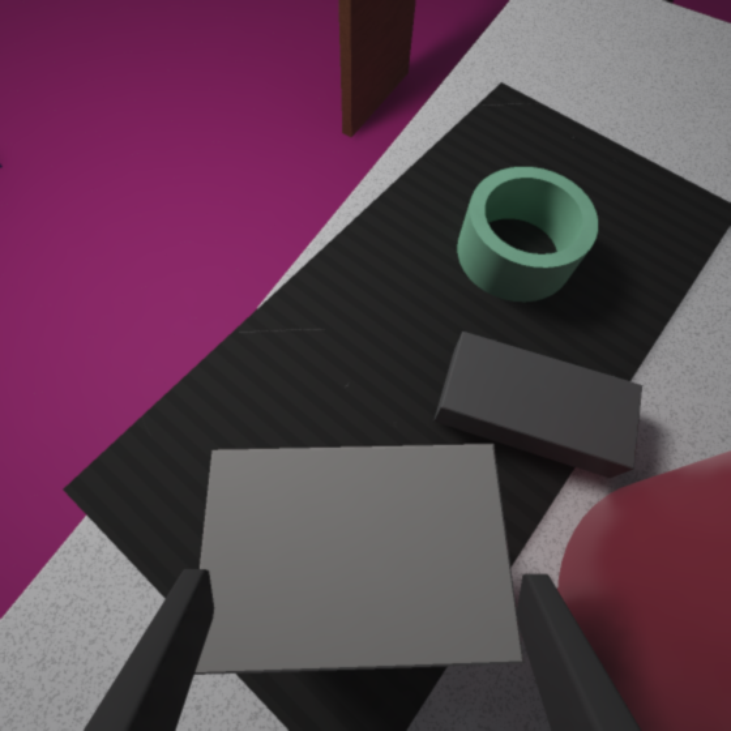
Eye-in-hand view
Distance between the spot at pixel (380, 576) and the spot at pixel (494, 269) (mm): 271 mm
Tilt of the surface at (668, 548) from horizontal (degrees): 90 deg
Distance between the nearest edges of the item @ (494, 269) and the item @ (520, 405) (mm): 59 mm
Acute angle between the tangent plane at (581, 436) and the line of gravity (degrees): 90 deg
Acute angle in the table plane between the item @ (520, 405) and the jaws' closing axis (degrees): 18 deg
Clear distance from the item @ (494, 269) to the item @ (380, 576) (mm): 177 mm
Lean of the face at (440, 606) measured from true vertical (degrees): 90 deg
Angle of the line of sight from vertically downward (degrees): 24 deg
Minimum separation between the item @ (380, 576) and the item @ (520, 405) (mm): 56 mm
